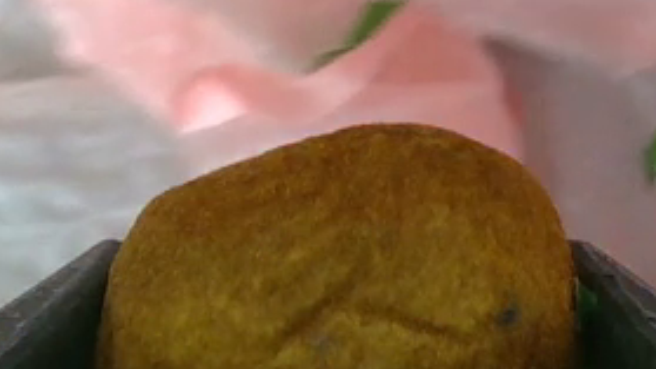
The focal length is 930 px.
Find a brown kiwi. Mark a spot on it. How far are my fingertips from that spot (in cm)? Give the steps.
Where the fingertips would meet: at (348, 262), depth ≈ 14.9 cm
Brown kiwi: at (337, 344), depth ≈ 10.2 cm
Ahead = object depth - fingertip depth = 10.2 - 14.9 = -4.7 cm
Right of the fingertips ≈ 0.0 cm
Down from the fingertips ≈ 0.3 cm
Total distance = sqrt(ahead^2 + right^2 + down^2) = sqrt((-4.7)^2 + 0.0^2 + 0.3^2) = 4.7 cm
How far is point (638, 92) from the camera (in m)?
0.24
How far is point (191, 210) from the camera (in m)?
0.11
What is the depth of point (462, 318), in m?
0.10
